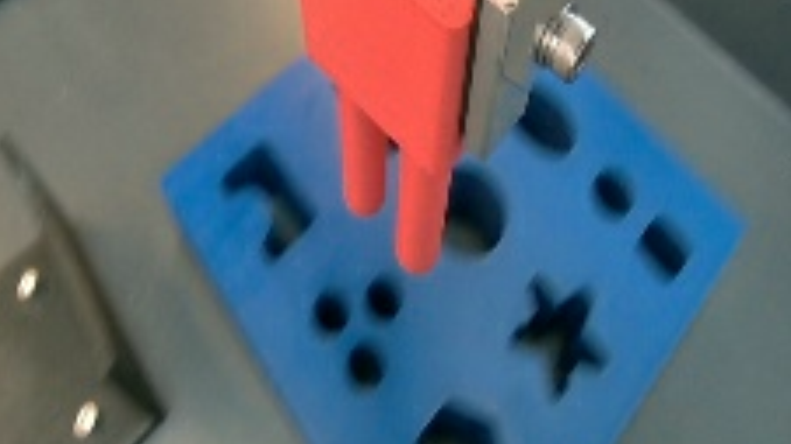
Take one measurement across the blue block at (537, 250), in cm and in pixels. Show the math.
Physical size ≈ 23.4 cm
Endpoints: (283, 403), (679, 165)
Size in the image = sqrt((679 - 283)^2 + (403 - 165)^2) = 462 px
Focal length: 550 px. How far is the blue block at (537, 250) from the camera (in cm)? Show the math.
Distance = focal length * physical size / size in the image = 550 * 23.4 / 462 = 27.9 cm
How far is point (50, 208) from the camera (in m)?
0.29
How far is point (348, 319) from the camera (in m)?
0.28
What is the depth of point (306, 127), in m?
0.31
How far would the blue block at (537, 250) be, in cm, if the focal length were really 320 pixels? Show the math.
Distance = focal length * physical size / size in the image = 320 * 23.4 / 462 = 16.2 cm
